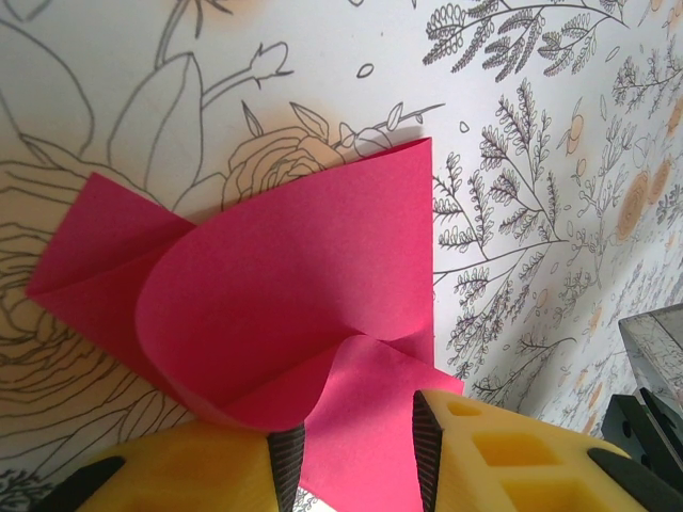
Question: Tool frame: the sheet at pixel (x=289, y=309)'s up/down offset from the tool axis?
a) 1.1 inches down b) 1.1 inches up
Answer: b

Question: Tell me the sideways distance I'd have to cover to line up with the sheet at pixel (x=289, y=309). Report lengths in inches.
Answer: 0.5 inches left

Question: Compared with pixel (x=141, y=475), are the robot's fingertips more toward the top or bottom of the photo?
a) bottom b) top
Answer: b

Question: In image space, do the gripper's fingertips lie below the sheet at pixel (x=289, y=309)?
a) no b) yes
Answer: b

